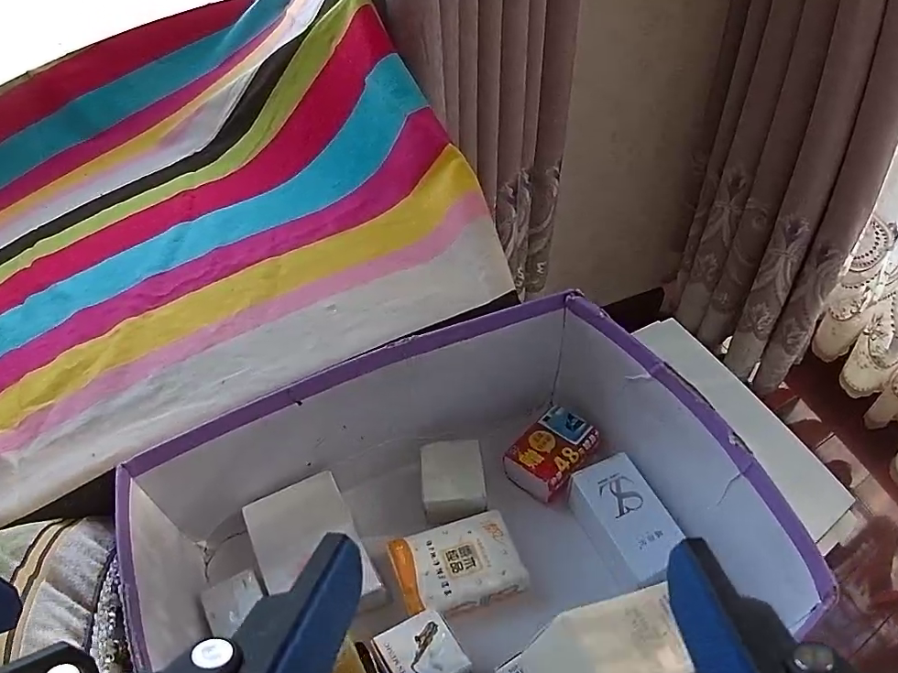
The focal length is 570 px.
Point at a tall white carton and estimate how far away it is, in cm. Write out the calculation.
Location: (621, 519)
Endpoints: (594, 543), (657, 498)
Size in pixels = √((657 − 594)² + (543 − 498)²) = 77 px
Physical size ≈ 4.8 cm
Distance from the camera = focal length × physical size / size in pixels = 570 × 4.8 / 77 = 35.5 cm
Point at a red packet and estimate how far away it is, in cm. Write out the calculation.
Location: (554, 448)
Endpoints: (522, 488), (577, 414)
Size in pixels = √((577 − 522)² + (488 − 414)²) = 92 px
Physical size ≈ 6.4 cm
Distance from the camera = focal length × physical size / size in pixels = 570 × 6.4 / 92 = 39.7 cm
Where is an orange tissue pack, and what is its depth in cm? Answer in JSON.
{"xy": [457, 561], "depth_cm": 31.8}
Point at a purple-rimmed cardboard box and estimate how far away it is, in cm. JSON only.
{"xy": [371, 410], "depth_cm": 33.4}
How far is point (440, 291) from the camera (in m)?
0.35
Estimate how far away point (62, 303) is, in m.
0.34
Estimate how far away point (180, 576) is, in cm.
27.5
